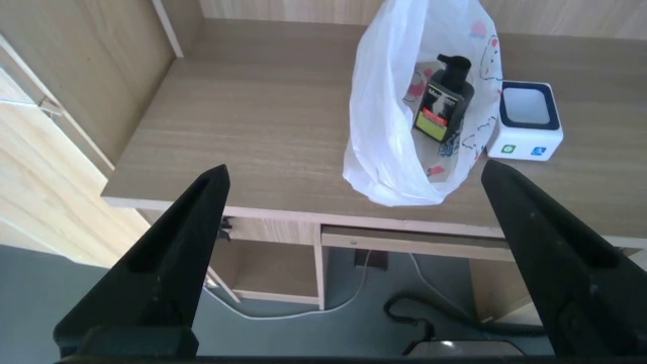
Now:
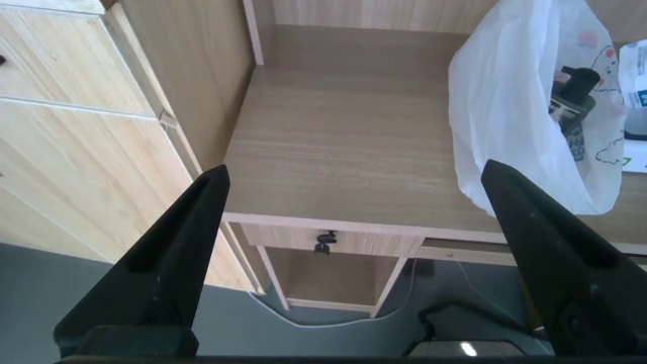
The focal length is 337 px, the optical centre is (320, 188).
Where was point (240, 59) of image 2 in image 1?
[155, 51]
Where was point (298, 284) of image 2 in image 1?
[246, 276]
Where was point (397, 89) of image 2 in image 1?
[310, 80]
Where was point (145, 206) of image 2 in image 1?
[65, 194]
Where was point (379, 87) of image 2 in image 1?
[292, 79]
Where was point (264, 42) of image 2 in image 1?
[183, 36]
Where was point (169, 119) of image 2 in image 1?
[52, 107]
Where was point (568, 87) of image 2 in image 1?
[446, 75]
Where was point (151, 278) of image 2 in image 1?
on the gripper
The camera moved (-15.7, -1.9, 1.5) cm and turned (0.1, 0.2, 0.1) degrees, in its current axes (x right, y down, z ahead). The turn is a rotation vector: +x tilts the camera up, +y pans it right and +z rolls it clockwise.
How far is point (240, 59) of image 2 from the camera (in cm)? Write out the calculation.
Same point in image 1: (155, 51)
Lens distortion: small
Without the rotation = (155, 51) rotated by (-0.1, -0.2, -0.1) degrees = (153, 52)
Disparity in x = 153 − 240 = -87 px
Pixels from centre = 153 − 320 = -167 px
Depth = (focal length × move right − pixels from centre × move ahead) ÷ disparity = (337 × (-15.7) − (-167) × 1.5) ÷ (-87) = (-5290.9 − (-250.5)) ÷ (-87) = -5040.4 ÷ (-87) = 57.9 cm
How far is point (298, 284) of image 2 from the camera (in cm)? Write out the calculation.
Same point in image 1: (246, 276)
Lens distortion: small
Without the rotation = (246, 276) rotated by (-0.1, -0.2, -0.1) degrees = (245, 277)
Disparity in x = 245 − 298 = -53 px
Pixels from centre = 245 − 320 = -75 px
Depth = (focal length × move right − pixels from centre × move ahead) ÷ disparity = (337 × (-15.7) − (-75) × 1.5) ÷ (-53) = (-5290.9 − (-112.5)) ÷ (-53) = -5178.4 ÷ (-53) = 97.7 cm
